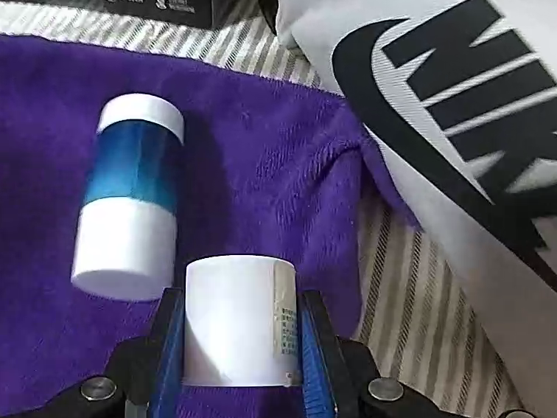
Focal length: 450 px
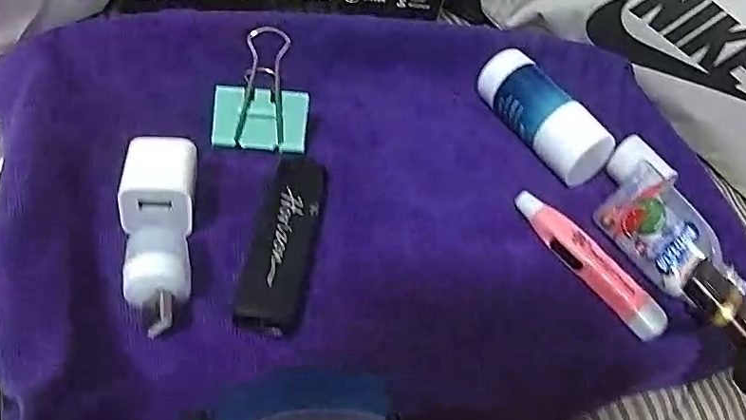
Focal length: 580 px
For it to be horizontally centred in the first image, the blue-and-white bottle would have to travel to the right.
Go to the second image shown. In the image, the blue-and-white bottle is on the right.
